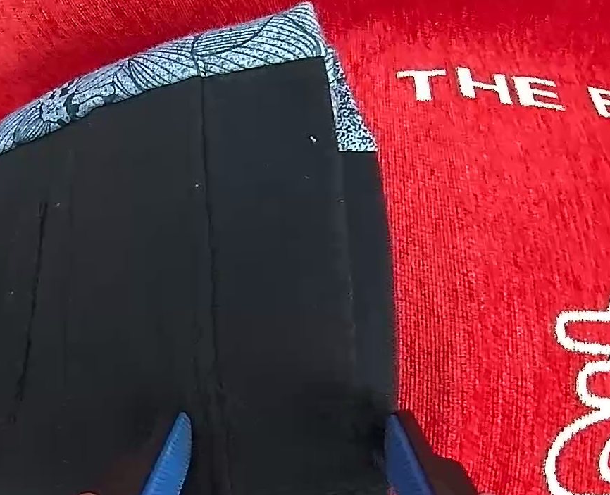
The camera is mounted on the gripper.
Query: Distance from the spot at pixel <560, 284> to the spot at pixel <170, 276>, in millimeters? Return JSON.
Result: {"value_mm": 156}
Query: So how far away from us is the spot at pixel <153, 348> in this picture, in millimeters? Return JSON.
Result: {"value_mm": 125}
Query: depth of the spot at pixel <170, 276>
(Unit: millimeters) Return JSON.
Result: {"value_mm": 133}
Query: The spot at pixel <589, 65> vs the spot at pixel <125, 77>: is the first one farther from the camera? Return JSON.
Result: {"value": true}
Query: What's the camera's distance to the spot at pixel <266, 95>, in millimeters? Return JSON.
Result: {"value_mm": 156}
